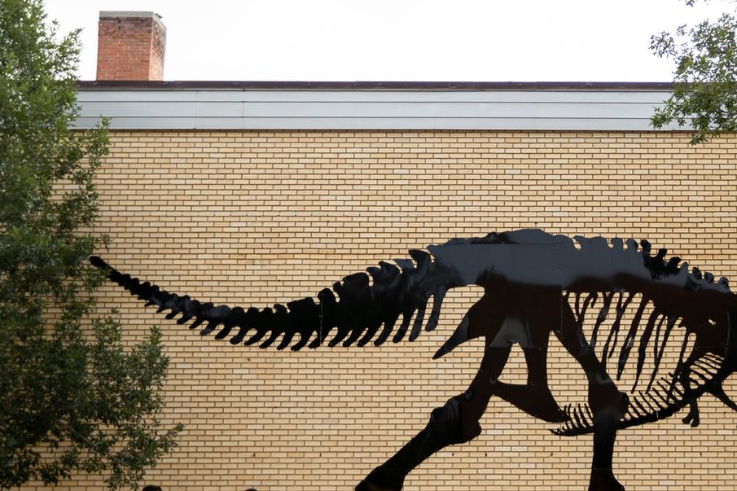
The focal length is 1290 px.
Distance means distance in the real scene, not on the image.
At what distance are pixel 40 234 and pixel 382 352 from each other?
3.84 m

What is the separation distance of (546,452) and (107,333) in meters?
4.74

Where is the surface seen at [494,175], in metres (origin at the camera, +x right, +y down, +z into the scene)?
(1.43, -0.80, 14.62)

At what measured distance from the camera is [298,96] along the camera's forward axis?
1508cm

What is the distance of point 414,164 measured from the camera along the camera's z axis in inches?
582

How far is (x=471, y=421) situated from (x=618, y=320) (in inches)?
77.3

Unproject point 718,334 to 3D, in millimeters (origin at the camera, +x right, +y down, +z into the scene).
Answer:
(3868, 980, 13949)

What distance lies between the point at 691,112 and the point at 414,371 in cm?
413

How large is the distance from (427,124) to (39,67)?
13.7 feet

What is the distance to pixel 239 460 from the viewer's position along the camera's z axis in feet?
47.0

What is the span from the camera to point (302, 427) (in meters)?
14.3

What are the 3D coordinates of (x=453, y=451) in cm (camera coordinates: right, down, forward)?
(92, 225, 1403)

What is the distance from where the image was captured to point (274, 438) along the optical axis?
1432 cm

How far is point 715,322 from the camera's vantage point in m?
14.0

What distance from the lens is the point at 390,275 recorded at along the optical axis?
573 inches

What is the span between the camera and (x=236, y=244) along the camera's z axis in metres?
14.9

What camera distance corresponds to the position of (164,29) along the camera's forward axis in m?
18.2

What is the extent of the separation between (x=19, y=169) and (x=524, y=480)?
6.02 m
